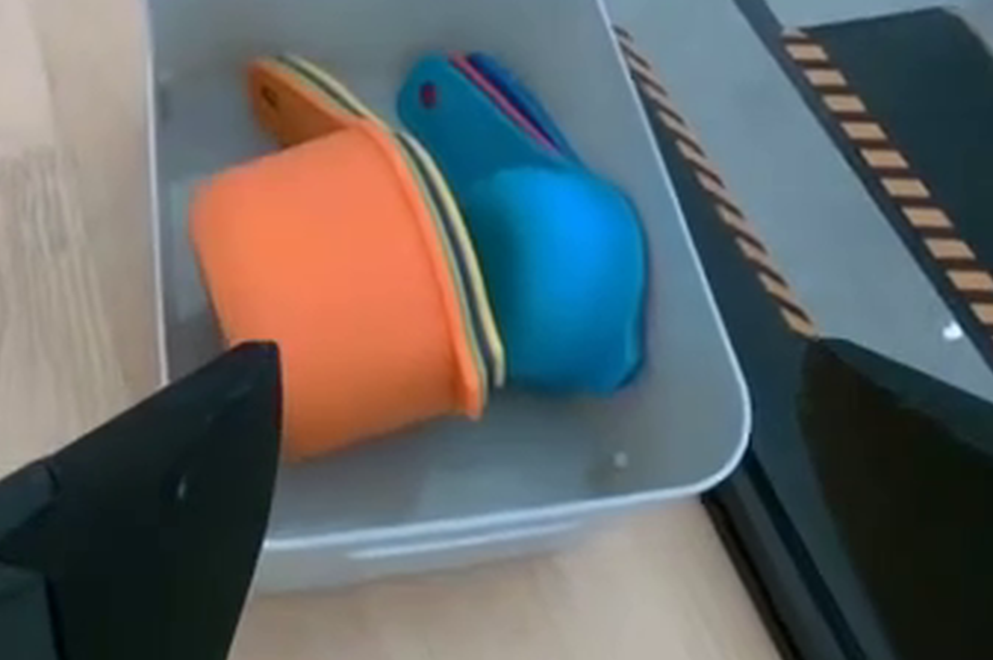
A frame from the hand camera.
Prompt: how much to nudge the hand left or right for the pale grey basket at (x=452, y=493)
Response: left: 8 mm

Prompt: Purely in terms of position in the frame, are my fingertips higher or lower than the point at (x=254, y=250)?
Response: lower

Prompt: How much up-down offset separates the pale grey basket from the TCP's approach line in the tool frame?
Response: down: 121 mm

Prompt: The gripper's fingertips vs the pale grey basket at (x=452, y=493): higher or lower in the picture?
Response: higher

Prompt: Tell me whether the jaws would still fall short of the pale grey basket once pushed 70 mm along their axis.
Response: yes

